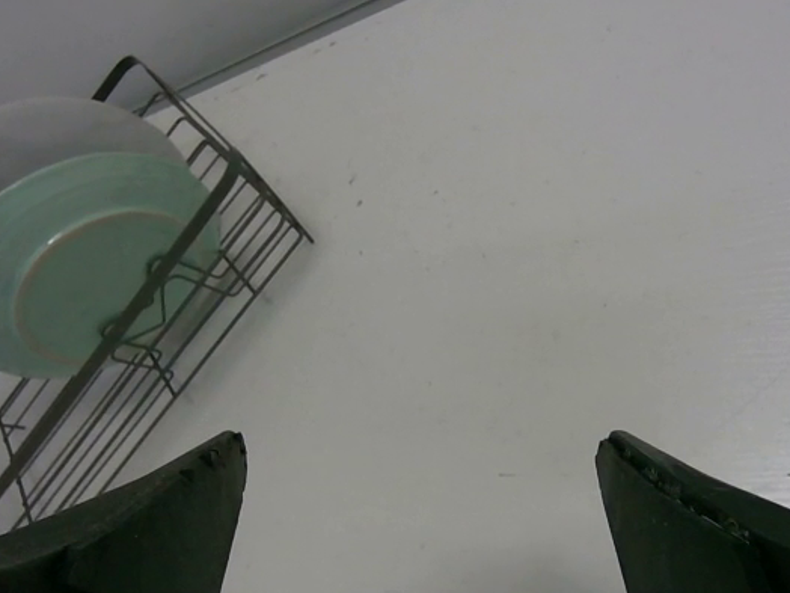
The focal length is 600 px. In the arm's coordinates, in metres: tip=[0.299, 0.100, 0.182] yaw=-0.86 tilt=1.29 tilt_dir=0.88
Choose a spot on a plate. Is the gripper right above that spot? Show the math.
Plate: pixel (53, 257)
Where the gripper would land: (615, 522)
Error right in the picture: about -0.319 m
Error up in the picture: about 0.181 m
Picture right, in the arm's axes = (cos(yaw), sin(yaw)) = (cos(-0.86), sin(-0.86)) = (0.652, -0.758)
Picture up, in the arm's axes = (-sin(yaw), cos(yaw)) = (0.758, 0.652)
Move = error right * picture right + error up * picture up = -0.319 * (0.652, -0.758) + 0.181 * (0.758, 0.652) = (-0.071, 0.360) m
New position = tip + move = (0.299, 0.100) + (-0.071, 0.360) = (0.228, 0.460) m
Distance to move = sqrt((-0.071)^2 + 0.360^2) = 0.367 m
Lined up (within 0.02 m)? 0.367 >= 0.02, so no
